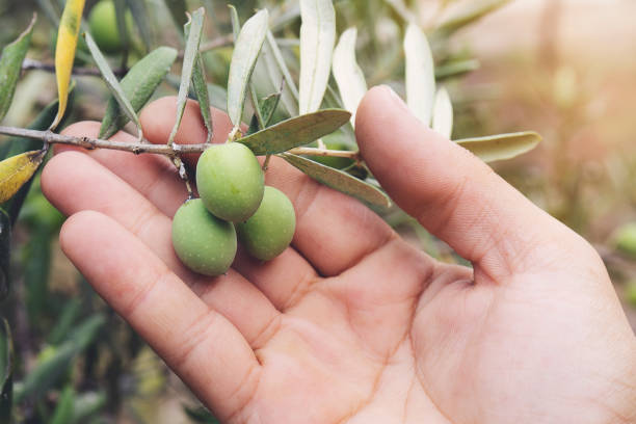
[request] gripper aperture needed for the cluster of olives? Use millimetres. A rough figure will do. Digits only.
[reply] 37
[request] Set the gripper width for the small unripe olive near [230, 181]: how wide is it? Use millimetres. A rough figure will do. Digits only.
[reply] 18
